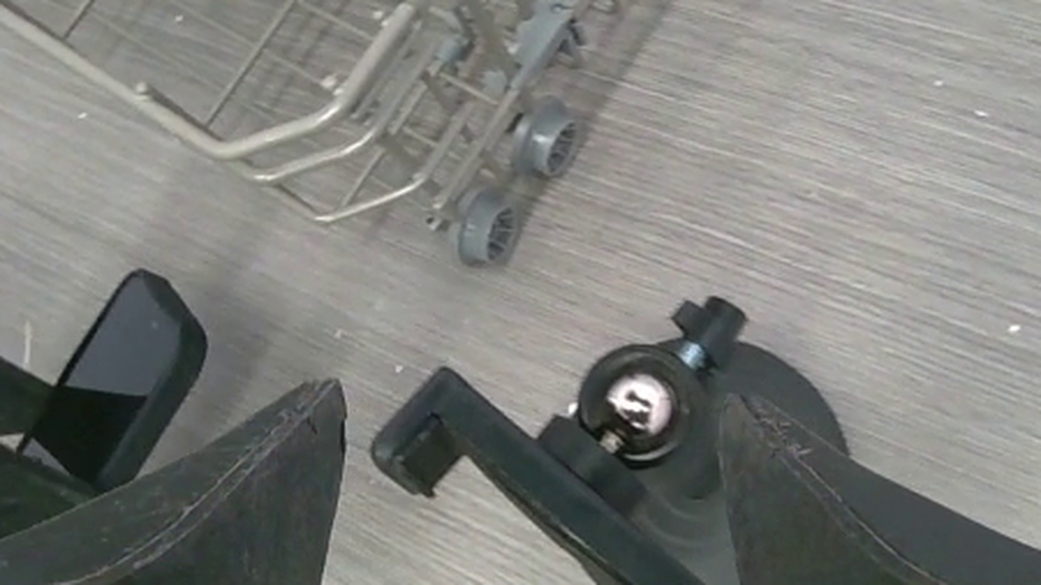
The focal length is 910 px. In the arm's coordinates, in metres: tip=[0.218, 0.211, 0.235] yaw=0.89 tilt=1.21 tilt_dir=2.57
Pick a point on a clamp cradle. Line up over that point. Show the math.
Clamp cradle: at (616, 479)
Spot straight below the gripper: (577, 451)
Gap right in the image ≈ 0.007 m
Gap up in the image ≈ -0.005 m
Image right, in the arm's axes = (cos(yaw), sin(yaw)) = (cos(0.89), sin(0.89)) = (0.629, 0.777)
Image up, in the arm's axes = (-sin(yaw), cos(yaw)) = (-0.777, 0.629)
Move = gap right × image right + gap up × image up = 0.007 × (0.629, 0.777) + (-0.005) × (-0.777, 0.629) = (0.008, 0.002) m
Target = tip + move = (0.218, 0.211) + (0.008, 0.002) = (0.226, 0.213) m
Length of the move = √(0.008² + 0.002²) = 0.008 m
Lined up already (within 0.02 m)? 0.008 < 0.02, so yes
